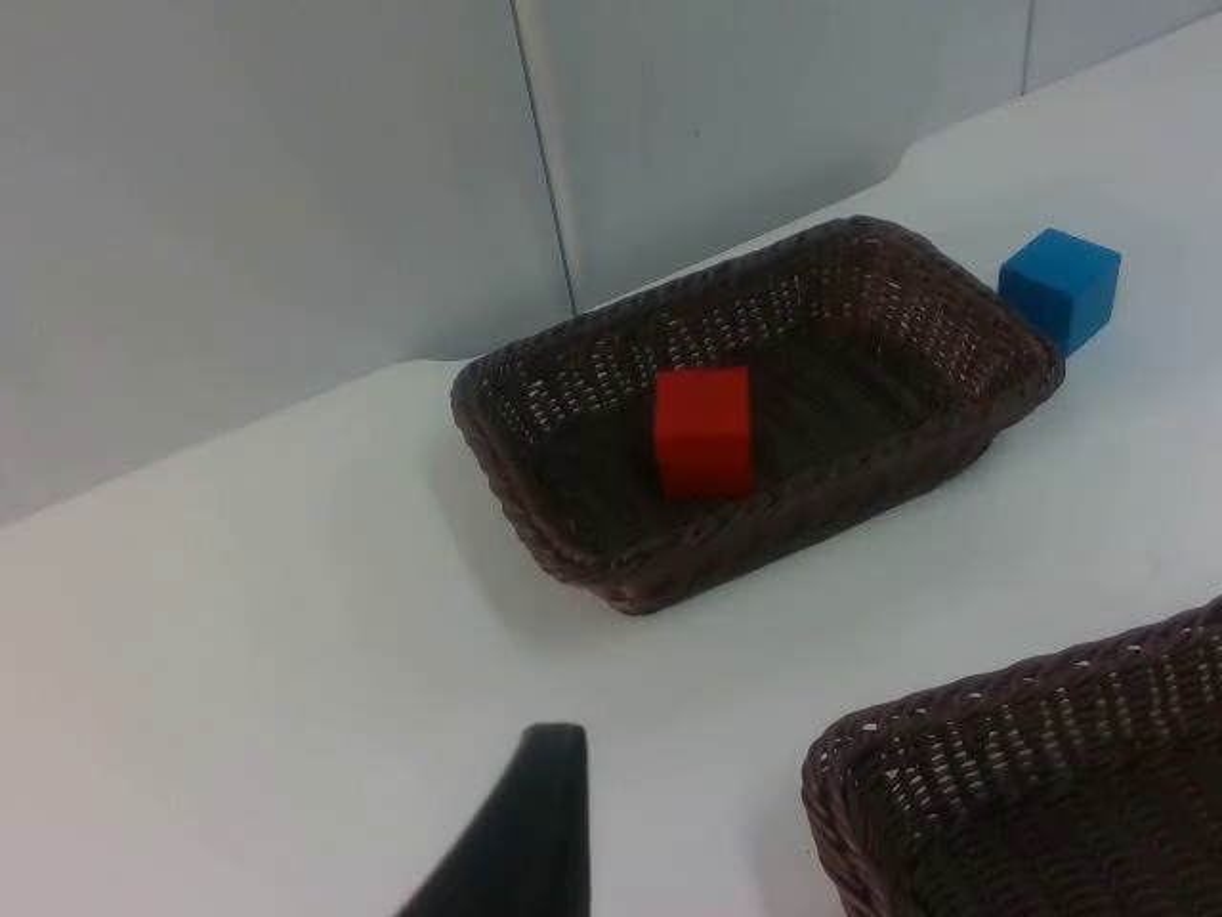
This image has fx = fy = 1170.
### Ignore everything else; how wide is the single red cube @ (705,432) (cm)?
about 5.0 centimeters

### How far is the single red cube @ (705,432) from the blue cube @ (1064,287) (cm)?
about 23.9 centimeters

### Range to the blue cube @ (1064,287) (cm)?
about 67.3 centimeters

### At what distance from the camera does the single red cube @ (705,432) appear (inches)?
about 23.5 inches

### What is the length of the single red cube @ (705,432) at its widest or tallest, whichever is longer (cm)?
about 7.0 centimeters

